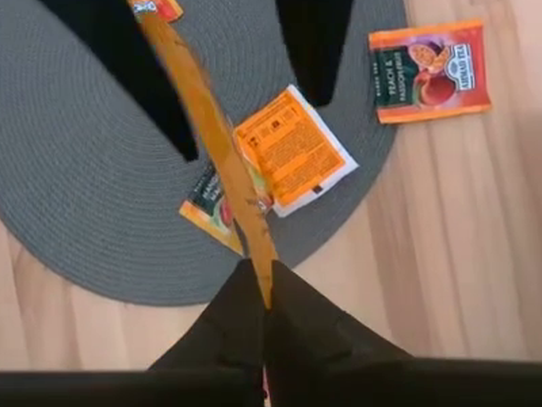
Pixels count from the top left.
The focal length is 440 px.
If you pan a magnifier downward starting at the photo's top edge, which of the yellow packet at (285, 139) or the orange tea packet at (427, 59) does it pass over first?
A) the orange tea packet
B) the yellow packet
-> A) the orange tea packet
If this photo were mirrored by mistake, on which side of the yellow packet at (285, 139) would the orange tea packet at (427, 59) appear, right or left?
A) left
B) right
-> A) left
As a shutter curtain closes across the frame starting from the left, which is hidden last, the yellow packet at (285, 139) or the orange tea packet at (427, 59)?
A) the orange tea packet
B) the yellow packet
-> A) the orange tea packet
